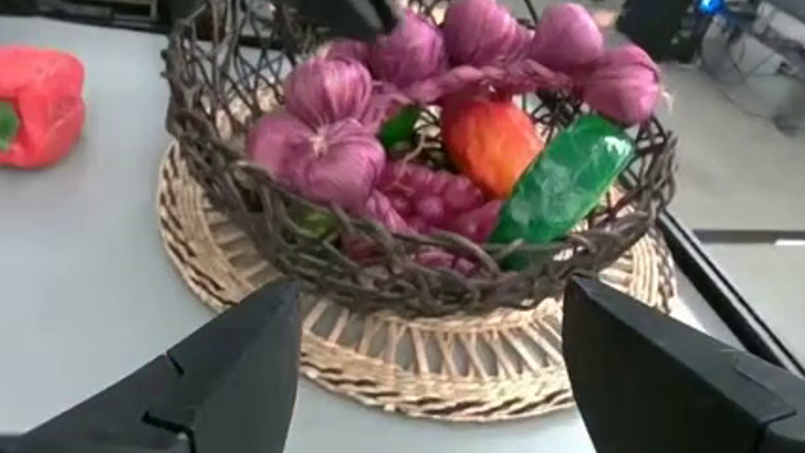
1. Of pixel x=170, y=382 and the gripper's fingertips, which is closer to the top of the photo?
The gripper's fingertips
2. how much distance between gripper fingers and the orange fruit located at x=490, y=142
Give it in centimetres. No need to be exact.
Approximately 33 centimetres
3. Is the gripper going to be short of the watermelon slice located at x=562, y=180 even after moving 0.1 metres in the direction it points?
Yes
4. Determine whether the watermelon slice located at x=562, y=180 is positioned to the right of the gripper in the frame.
Yes
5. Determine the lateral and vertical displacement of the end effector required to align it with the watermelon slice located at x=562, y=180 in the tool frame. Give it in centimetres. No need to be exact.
8 centimetres to the right, then 4 centimetres down
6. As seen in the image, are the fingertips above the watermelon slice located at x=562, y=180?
No
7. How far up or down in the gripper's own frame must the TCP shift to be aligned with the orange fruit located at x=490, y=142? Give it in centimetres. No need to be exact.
5 centimetres down
